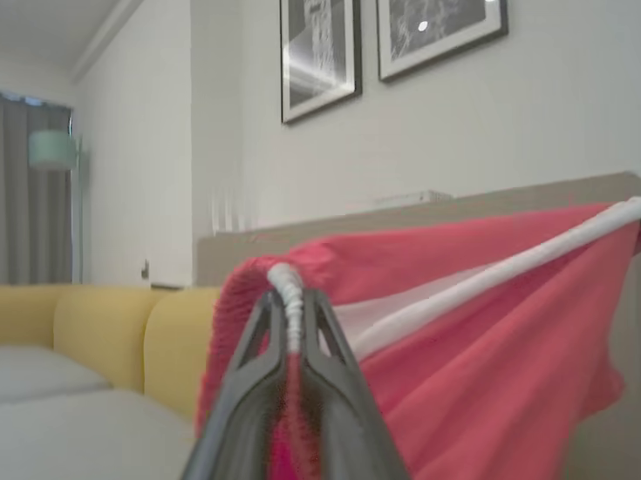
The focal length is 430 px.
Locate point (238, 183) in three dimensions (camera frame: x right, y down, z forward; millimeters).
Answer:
(-383, -262, 1988)

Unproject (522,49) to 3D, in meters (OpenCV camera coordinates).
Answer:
(0.526, -0.498, 1.173)

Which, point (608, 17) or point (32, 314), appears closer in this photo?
point (608, 17)

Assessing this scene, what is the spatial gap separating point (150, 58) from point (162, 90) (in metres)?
0.267

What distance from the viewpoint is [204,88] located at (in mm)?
1914

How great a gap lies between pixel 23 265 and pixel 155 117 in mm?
1745

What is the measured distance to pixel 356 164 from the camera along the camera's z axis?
5.083ft

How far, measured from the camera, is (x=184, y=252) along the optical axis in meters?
1.847

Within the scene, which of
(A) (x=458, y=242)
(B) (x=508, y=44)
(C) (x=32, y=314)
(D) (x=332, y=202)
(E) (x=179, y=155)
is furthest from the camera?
(C) (x=32, y=314)

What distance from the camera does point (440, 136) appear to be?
1325 mm

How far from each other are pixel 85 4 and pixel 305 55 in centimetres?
168.8

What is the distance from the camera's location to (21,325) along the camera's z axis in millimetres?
2154

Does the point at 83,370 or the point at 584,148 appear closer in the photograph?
the point at 584,148

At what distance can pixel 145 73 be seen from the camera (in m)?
2.253

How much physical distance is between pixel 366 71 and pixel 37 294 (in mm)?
2088

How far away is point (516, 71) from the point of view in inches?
46.43

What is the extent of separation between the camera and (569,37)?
1099 millimetres
